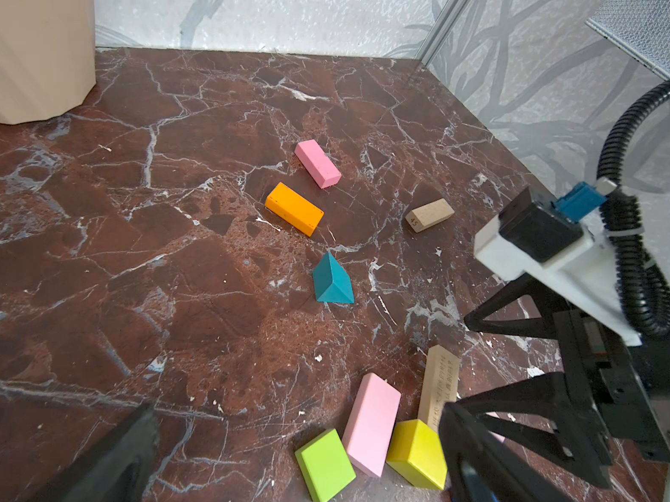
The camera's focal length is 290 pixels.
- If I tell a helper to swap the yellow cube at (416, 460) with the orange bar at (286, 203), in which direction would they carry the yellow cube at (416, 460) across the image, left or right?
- Left
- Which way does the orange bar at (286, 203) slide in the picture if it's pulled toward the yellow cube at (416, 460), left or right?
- Right
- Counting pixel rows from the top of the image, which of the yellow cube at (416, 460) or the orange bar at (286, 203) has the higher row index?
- The yellow cube
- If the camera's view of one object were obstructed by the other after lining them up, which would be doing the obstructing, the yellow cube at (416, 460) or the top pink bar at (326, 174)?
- The yellow cube
